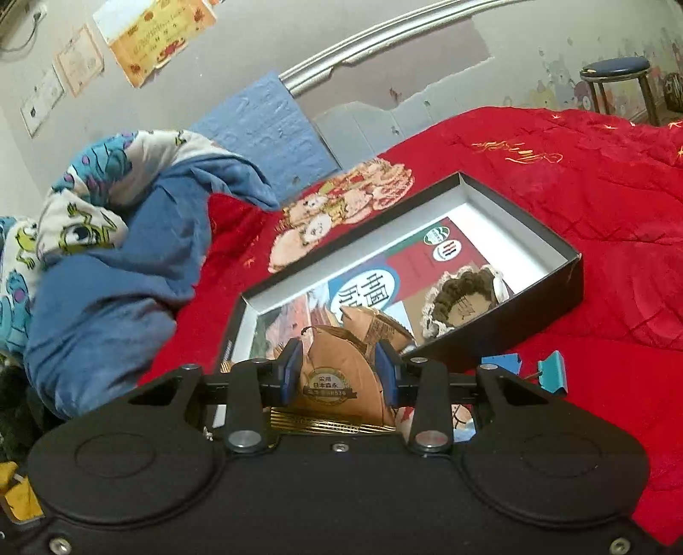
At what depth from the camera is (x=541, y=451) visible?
0.148ft

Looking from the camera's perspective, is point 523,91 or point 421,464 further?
point 523,91

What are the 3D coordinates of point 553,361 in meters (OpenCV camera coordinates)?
(0.125, 0.054, 0.150)

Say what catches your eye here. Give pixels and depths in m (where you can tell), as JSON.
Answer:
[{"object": "box", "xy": [550, 294], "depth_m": 0.167}, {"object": "red bed", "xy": [576, 183], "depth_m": 0.259}, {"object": "brown scrunchie", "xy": [462, 291], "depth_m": 0.241}, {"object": "brown packet", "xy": [337, 382], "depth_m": 0.117}, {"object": "stool", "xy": [617, 68]}]

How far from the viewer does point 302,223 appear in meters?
0.631

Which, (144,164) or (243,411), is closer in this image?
(243,411)

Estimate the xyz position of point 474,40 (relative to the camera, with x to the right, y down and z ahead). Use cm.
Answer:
(48.7, -82.5, 85.6)

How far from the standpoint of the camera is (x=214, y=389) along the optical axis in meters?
0.087

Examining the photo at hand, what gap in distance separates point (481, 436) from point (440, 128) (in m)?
0.733

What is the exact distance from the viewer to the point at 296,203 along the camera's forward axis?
0.741m

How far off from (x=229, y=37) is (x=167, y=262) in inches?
30.41

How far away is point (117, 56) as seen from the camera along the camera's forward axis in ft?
2.488

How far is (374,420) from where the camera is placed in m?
0.112

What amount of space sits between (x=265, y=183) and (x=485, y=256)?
747 millimetres

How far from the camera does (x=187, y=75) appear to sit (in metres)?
0.850

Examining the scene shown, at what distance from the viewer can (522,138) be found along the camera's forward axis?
1.368 ft

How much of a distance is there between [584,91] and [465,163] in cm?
119.7

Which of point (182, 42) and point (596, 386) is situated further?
point (182, 42)
